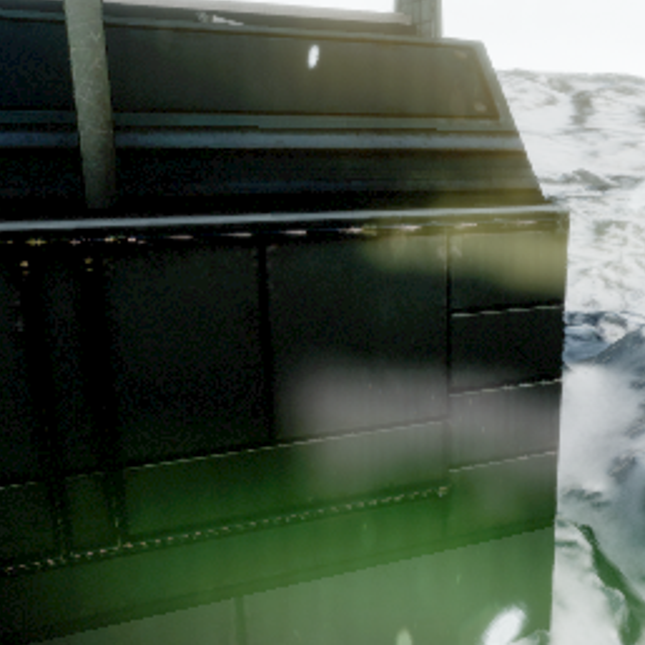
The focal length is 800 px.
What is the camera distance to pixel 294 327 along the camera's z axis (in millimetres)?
3929

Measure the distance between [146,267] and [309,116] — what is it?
129 cm

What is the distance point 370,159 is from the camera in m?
4.31

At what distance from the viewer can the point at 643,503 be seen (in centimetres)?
617

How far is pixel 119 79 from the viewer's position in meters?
4.33

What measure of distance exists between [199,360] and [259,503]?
0.79 m

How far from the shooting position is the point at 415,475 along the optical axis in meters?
4.27

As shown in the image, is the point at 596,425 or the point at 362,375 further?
the point at 596,425

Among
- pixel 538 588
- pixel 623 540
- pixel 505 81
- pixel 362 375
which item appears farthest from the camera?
pixel 505 81

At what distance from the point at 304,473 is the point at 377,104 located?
2048mm

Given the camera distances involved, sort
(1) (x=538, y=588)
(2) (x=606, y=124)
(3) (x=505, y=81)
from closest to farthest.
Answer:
(1) (x=538, y=588) → (2) (x=606, y=124) → (3) (x=505, y=81)

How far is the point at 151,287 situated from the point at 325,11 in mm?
14756

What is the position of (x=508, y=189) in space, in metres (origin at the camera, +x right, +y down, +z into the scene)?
(1.04, -0.74, 4.36)

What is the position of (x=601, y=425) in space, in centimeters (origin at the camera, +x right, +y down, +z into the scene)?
(263, 98, 724)

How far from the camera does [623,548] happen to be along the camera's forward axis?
19.5 feet

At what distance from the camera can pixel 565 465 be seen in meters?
6.89

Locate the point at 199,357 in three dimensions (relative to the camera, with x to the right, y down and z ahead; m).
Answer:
(-0.52, 0.16, 3.87)

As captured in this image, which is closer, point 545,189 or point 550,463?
point 550,463

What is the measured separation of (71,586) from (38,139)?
6.68 feet

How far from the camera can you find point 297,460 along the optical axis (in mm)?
4101

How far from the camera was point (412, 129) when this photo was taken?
4.48 meters

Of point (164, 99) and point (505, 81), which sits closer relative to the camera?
point (164, 99)

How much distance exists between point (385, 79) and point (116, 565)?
290cm
